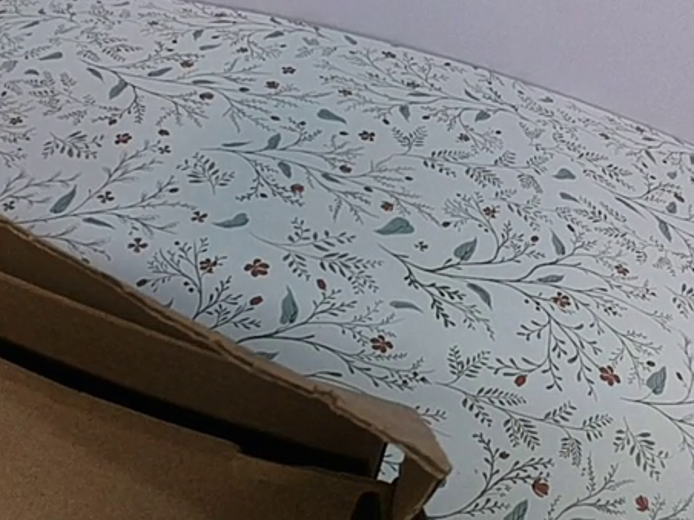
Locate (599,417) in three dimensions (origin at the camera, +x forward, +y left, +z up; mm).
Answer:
(335, -180, -115)

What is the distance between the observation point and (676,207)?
1.748ft

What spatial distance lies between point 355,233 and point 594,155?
0.34 meters

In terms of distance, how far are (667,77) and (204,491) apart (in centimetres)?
74.3

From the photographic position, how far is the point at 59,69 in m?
0.51

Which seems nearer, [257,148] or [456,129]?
[257,148]

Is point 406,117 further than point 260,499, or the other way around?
point 406,117

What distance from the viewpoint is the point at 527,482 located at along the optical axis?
0.974 feet

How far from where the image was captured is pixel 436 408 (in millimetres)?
325

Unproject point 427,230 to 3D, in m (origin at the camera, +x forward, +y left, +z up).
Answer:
(0.430, -0.067, 0.024)

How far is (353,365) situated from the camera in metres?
0.34

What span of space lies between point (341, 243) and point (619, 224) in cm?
29.6

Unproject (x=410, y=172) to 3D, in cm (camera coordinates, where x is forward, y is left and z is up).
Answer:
(47.9, -5.9, 8.1)

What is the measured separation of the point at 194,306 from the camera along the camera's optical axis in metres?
0.34

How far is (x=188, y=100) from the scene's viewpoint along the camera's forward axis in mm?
501

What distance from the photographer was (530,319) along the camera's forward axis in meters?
0.39

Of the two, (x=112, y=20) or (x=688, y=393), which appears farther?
(x=112, y=20)

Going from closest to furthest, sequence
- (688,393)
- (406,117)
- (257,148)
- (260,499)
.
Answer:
(260,499) → (688,393) → (257,148) → (406,117)

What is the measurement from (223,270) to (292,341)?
0.07m

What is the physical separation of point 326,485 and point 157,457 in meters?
0.04

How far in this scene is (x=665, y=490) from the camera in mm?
299

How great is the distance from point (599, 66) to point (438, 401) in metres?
0.54

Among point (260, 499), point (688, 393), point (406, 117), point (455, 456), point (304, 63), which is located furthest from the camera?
point (304, 63)
